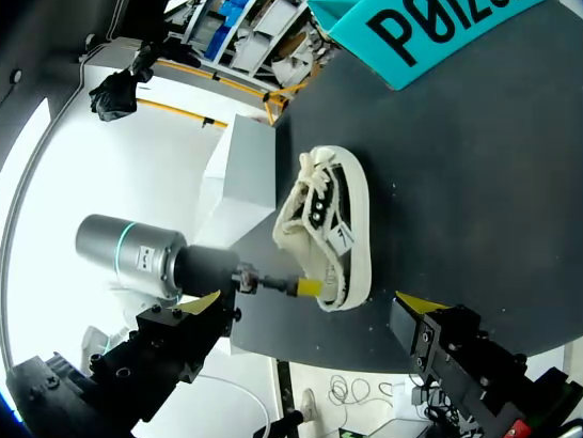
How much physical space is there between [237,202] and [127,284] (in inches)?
12.76

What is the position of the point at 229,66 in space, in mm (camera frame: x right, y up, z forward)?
(-695, 1605, 1934)

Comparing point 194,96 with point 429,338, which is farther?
point 194,96

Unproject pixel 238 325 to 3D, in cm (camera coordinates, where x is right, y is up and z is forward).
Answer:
(-17.7, -34.4, 66.3)

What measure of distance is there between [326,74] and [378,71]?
0.929ft

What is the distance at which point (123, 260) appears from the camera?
0.228 m

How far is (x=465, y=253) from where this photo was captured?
0.186 meters

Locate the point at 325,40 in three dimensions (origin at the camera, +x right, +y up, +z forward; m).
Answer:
(0.217, 1.309, 1.253)

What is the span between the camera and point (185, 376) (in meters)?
0.066

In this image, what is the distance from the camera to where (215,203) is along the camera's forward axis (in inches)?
31.61

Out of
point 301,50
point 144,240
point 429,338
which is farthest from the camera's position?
point 301,50

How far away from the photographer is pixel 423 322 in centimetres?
6.9

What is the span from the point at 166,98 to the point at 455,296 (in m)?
2.478

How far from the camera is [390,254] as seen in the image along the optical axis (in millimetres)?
271

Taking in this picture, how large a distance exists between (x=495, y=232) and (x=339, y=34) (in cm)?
29.8

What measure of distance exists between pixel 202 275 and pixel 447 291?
286 millimetres

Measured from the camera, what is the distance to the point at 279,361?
1590 millimetres

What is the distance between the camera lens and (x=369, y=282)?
0.915 ft

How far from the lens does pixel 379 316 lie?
0.263m

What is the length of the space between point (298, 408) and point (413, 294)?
6.074 ft

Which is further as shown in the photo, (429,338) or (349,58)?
(349,58)

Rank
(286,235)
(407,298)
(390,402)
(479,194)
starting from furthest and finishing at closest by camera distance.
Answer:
(390,402)
(286,235)
(479,194)
(407,298)

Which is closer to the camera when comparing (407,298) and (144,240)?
(407,298)
